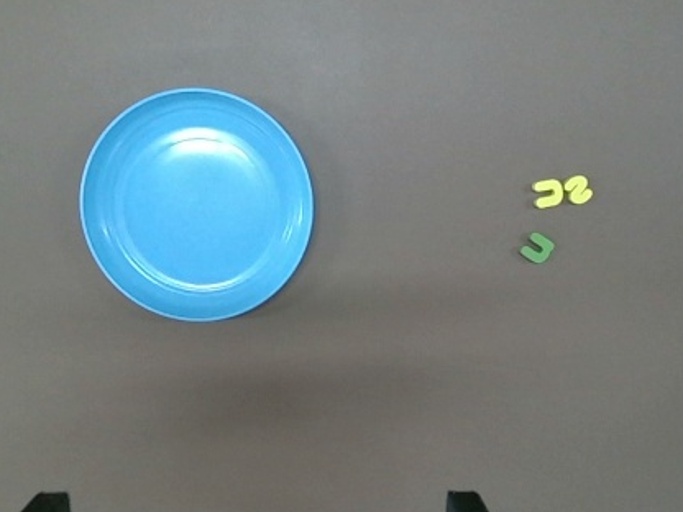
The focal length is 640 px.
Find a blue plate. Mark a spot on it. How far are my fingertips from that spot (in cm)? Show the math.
Where the fingertips would meet: pixel (260, 505), depth ≈ 16.4 cm
Blue plate: pixel (196, 204), depth ≈ 55.6 cm
Forward = object depth - fingertip depth = 55.6 - 16.4 = 39.2 cm
Right of the fingertips ≈ -8.1 cm
Down from the fingertips ≈ -11.5 cm
Straight-line distance = sqrt(forward^2 + right^2 + down^2) = sqrt(39.2^2 + (-8.1)^2 + (-11.5)^2) = 41.6 cm
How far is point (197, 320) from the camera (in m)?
0.554
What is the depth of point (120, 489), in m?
0.606
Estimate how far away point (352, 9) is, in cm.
53.6
